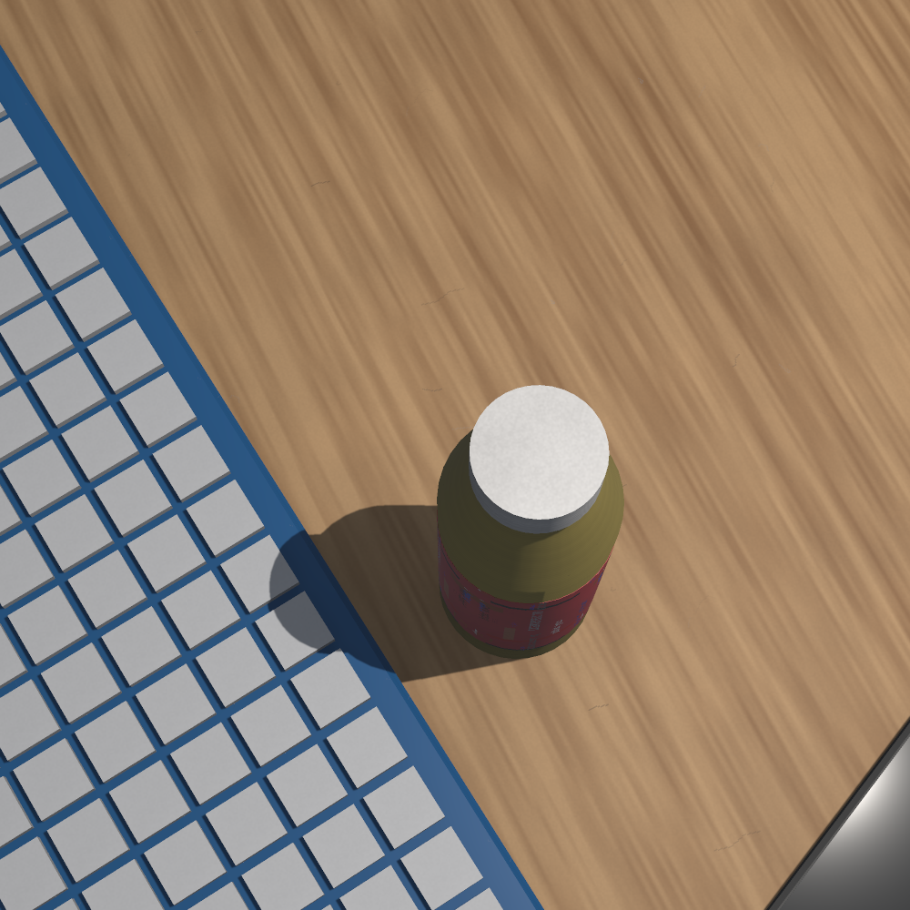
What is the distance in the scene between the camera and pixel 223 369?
1.746ft

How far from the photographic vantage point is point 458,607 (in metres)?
0.47

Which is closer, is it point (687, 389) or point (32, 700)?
point (32, 700)

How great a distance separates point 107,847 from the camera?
1.566ft

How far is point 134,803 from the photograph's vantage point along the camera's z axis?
480 mm

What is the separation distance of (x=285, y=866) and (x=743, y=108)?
268mm

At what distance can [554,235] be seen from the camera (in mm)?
544

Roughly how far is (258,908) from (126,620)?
3.43 inches

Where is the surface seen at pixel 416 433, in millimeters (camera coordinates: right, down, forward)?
(-11, -6, 527)

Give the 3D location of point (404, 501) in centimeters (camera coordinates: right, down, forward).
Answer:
(-1.5, 1.4, 52.1)

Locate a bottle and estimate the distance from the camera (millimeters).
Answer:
(527, 521), 382 millimeters

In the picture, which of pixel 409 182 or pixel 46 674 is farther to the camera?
pixel 409 182

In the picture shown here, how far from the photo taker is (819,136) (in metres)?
0.55

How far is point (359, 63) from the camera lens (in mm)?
560

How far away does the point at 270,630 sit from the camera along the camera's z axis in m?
0.49

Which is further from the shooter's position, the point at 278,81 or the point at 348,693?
the point at 278,81

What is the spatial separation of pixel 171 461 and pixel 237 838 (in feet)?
0.35

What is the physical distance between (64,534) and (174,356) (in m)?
0.06
